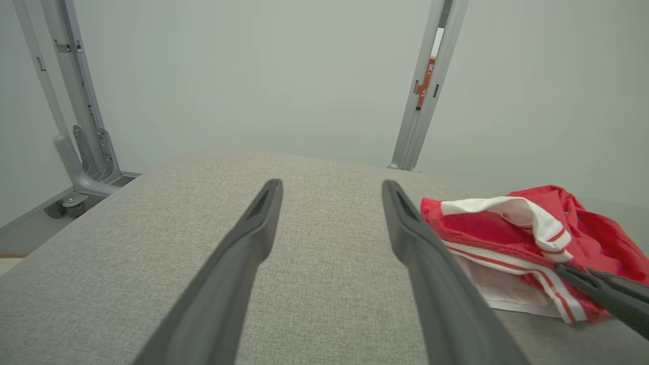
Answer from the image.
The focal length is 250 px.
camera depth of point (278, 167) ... 0.427 meters
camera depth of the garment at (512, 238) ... 0.223 meters
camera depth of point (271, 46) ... 0.667 meters
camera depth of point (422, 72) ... 0.667 meters
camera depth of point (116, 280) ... 0.220 meters
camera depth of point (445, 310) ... 0.062 meters
